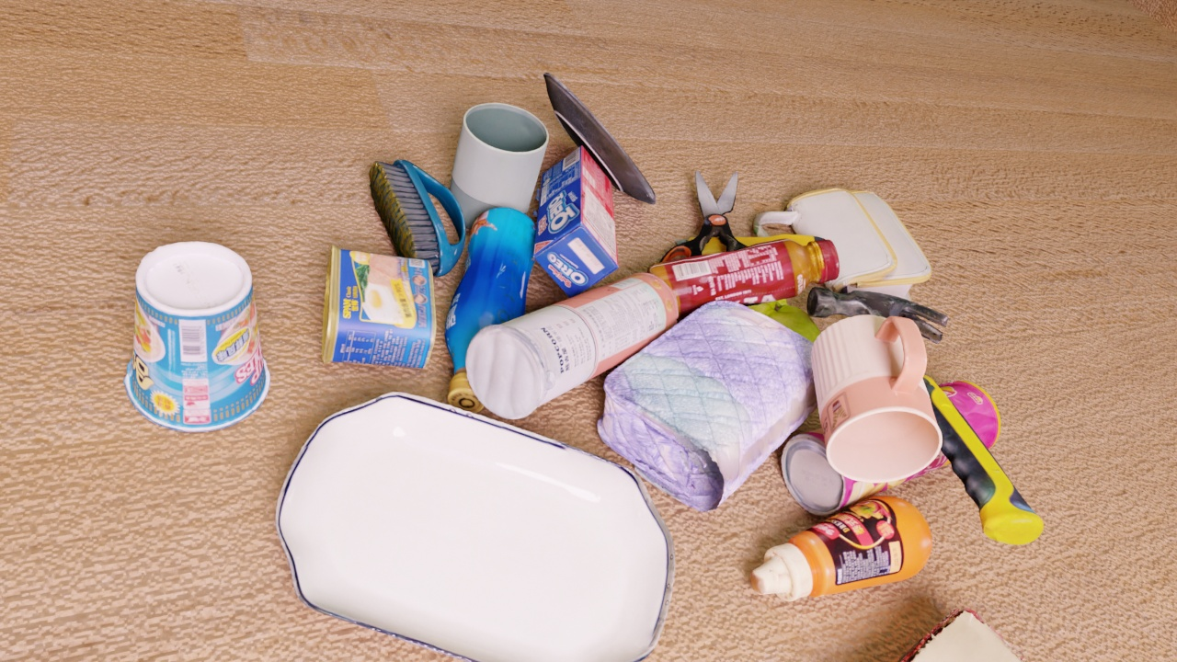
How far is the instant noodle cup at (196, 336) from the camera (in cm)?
59.1
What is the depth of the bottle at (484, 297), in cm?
72.1
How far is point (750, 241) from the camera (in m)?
0.91
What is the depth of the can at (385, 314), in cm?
69.2
